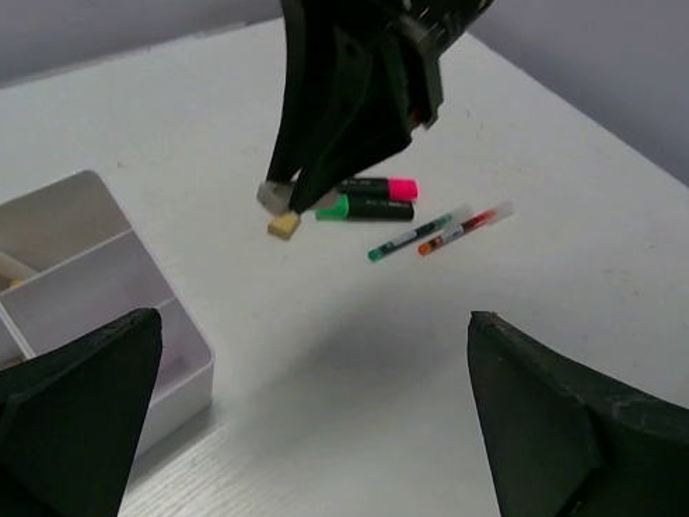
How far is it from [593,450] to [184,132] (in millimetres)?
593

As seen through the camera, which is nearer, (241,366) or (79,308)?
(79,308)

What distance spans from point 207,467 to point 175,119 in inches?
15.36

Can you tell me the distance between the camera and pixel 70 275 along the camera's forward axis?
1.168 ft

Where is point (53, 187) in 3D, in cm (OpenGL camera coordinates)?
(-19.3, 4.8, -36.0)

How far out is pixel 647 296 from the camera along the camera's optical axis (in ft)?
1.931

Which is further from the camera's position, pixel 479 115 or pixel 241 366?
pixel 479 115

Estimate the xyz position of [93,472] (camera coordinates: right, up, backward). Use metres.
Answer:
(-0.050, -0.043, -0.107)

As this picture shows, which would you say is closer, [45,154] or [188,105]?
[45,154]

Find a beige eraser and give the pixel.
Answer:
(282, 226)

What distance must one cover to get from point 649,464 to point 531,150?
0.695 meters

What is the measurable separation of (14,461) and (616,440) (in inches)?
3.38

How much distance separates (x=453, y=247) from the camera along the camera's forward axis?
22.71 inches

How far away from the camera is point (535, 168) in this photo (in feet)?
2.254

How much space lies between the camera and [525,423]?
0.344 feet

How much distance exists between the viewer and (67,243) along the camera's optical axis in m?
0.397

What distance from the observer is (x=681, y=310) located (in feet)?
1.919

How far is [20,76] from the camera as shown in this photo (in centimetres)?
63.6
